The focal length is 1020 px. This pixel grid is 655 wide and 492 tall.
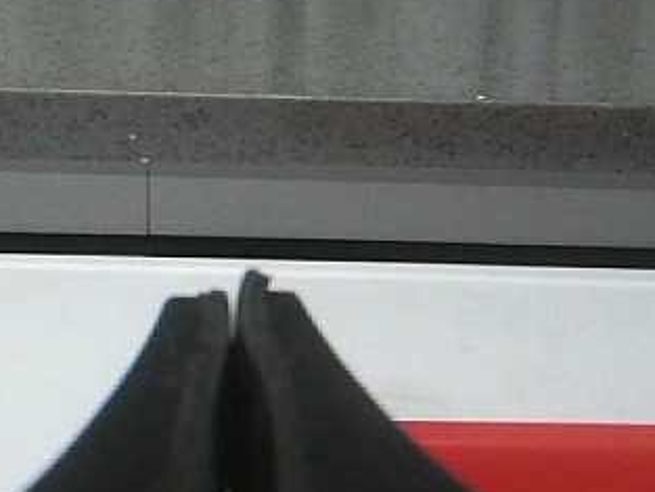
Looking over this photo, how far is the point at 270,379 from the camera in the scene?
9.9 centimetres

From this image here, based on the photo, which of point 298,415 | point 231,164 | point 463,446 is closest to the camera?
point 298,415

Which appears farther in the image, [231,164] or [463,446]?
[231,164]

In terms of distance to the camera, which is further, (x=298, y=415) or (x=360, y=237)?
(x=360, y=237)

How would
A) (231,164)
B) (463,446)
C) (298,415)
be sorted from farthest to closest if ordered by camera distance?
1. (231,164)
2. (463,446)
3. (298,415)

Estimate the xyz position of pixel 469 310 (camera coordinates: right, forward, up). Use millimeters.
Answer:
(73, 550, -33)

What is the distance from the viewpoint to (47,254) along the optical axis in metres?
0.576

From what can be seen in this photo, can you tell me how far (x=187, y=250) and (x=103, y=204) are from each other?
0.183 ft

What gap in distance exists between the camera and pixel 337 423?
0.091 m

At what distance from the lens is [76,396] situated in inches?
18.14

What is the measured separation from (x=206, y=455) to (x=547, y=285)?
19.83 inches

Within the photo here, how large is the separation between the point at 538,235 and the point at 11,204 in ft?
0.983

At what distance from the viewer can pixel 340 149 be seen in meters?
0.557

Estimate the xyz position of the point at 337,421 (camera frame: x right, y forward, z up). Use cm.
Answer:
(0.1, 9.1, -1.5)

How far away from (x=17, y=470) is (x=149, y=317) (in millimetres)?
125

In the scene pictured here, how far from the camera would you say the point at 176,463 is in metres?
0.084

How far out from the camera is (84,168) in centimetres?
55.8

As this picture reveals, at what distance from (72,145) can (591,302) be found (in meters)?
0.287

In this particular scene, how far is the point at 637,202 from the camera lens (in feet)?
1.953

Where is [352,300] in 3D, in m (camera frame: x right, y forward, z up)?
(0.013, 0.551, -0.028)

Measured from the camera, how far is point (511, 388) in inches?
19.30
